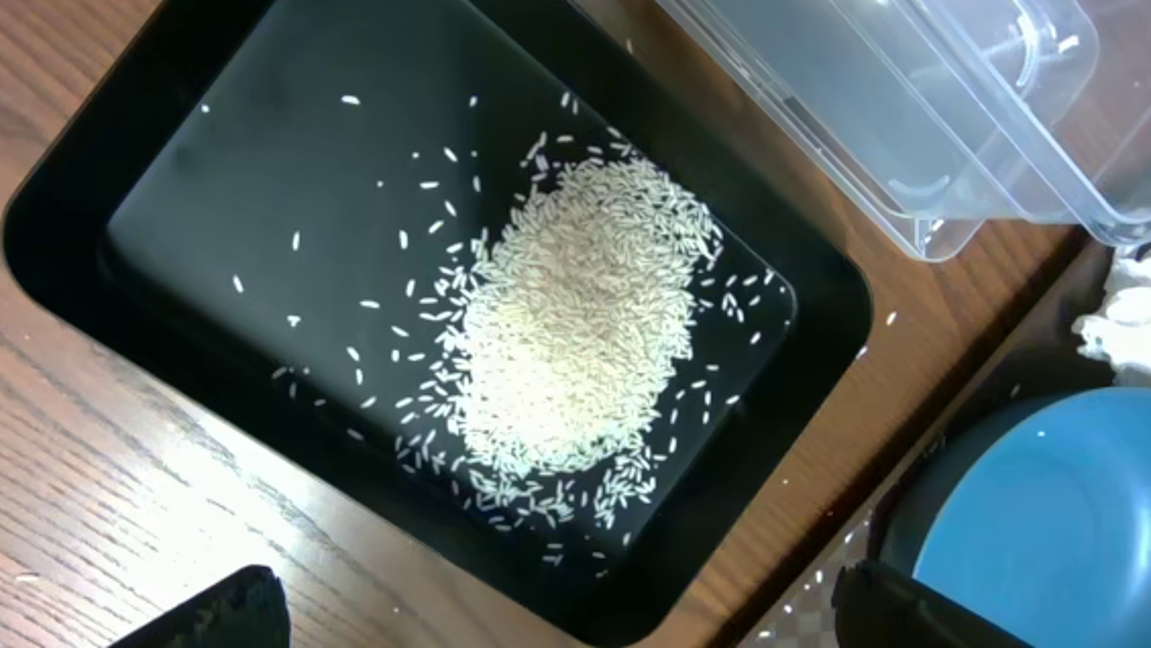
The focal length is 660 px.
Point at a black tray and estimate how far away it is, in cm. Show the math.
Position in the image: (125, 200)
Opposite edges: (133, 45), (785, 453)
Span in pixels = √((785 − 133)² + (453 − 45)²) = 769 px
Actual span ≈ 27.7 cm
Distance from the camera = focal length × actual span ÷ span in pixels = 660 × 27.7 ÷ 769 = 23.8 cm
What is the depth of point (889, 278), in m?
0.315
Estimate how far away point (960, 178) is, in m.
0.255
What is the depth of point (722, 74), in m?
0.282
